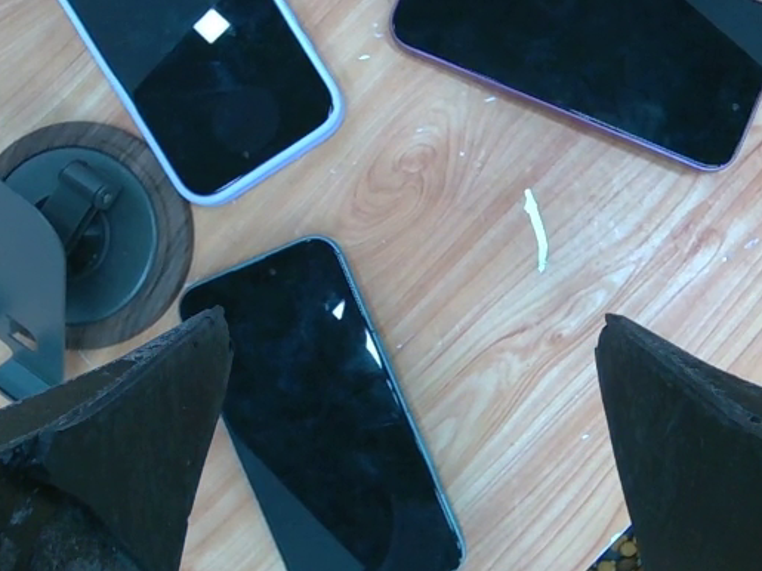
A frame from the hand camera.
I'm trying to figure out the layout here. Is the pale-cased phone at x=176, y=31 on the left or the right of the purple-edged phone at x=589, y=27 in the photo?
Answer:
Left.
Pretend the robot grabs the round-based grey stand at x=46, y=238 and brings it to the pale-cased phone at x=176, y=31. Does the gripper carry it left or right in the frame?
Answer:
Right.
For the pale-cased phone at x=176, y=31 to reach the dark phone at x=320, y=475, which vertical direction in the image does it need to move?
Answer:
Down.
In the camera view, which way is the dark phone at x=320, y=475 from the pale-cased phone at x=176, y=31: left or right?
Answer:
Right.
